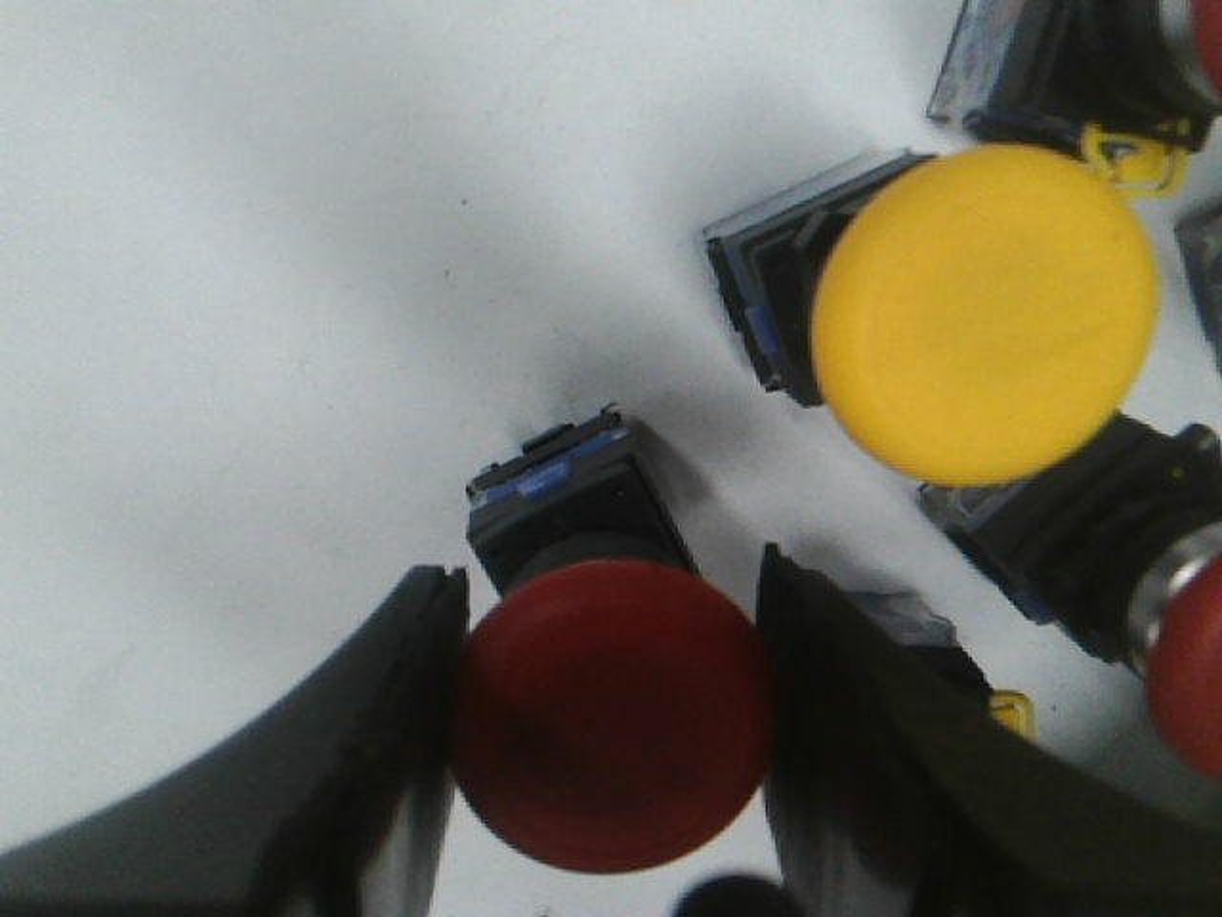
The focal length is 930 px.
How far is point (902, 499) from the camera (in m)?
0.190
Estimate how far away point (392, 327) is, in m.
0.174
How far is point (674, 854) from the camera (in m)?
0.105
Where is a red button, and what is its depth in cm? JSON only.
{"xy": [613, 730], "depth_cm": 10.4}
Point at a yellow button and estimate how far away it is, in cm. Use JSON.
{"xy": [982, 329], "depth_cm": 10.3}
